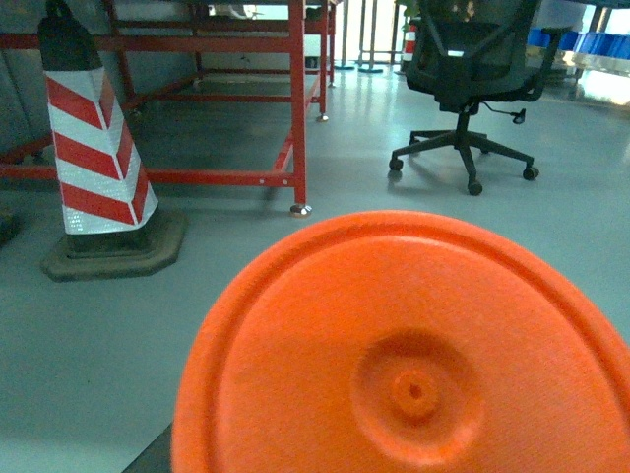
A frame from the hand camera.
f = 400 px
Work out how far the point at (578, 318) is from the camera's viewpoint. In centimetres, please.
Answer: 7.7 centimetres from the camera.
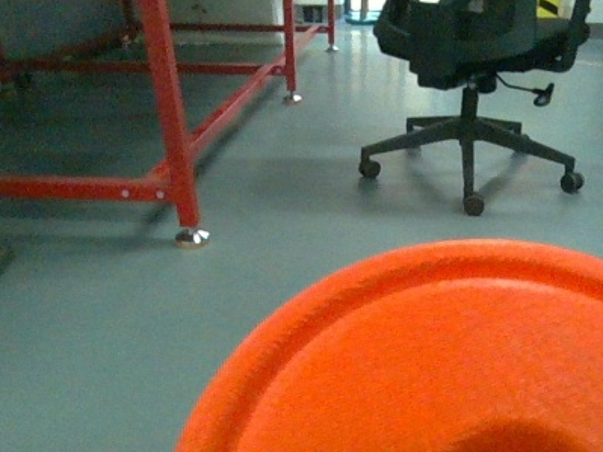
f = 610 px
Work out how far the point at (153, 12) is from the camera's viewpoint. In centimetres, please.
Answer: 124.6 centimetres from the camera.
